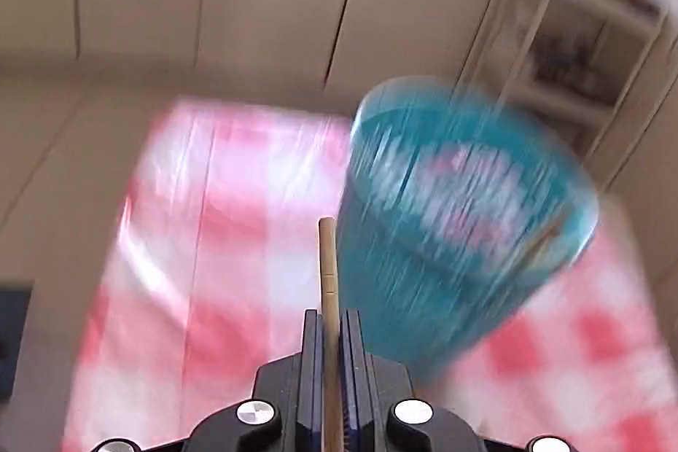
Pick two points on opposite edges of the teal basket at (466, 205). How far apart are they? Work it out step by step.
Physical size ≈ 12.5 cm
Opposite edges: (356, 118), (517, 307)
Size in the image = √((517 − 356)² + (307 − 118)²) = 248 px
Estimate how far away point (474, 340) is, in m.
0.238
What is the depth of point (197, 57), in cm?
117.9
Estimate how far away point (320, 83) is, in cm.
124.5
